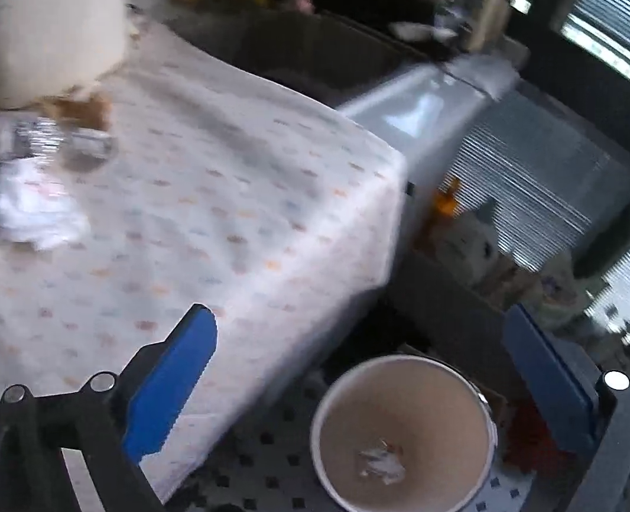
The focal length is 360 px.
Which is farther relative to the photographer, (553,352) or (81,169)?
(81,169)

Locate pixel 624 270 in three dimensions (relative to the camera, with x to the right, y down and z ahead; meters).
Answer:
(0.786, 0.071, 0.689)

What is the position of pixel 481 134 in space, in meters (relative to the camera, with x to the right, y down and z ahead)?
(0.396, -0.284, 0.766)

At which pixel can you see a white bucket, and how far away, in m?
(402,438), 0.582 m

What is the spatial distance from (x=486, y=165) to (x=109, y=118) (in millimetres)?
813

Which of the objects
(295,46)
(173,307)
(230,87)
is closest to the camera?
(173,307)

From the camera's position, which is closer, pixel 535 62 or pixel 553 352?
pixel 553 352

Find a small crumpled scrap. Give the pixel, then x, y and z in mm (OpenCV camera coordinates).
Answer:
(381, 462), at (102, 361, 552)

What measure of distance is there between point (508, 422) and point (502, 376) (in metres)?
0.210

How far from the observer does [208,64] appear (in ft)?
1.266

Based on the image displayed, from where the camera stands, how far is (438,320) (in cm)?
109.3

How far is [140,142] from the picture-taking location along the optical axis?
0.299m

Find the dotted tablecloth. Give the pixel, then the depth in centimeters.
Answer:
[210,205], 26.9 centimeters

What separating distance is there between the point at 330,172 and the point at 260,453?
945 mm

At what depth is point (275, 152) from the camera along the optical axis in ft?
1.004

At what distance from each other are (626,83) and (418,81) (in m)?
0.479

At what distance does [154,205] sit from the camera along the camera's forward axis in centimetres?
26.1

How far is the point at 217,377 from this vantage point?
26.3cm

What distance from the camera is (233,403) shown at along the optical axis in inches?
13.10

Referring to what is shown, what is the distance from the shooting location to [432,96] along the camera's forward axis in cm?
43.9
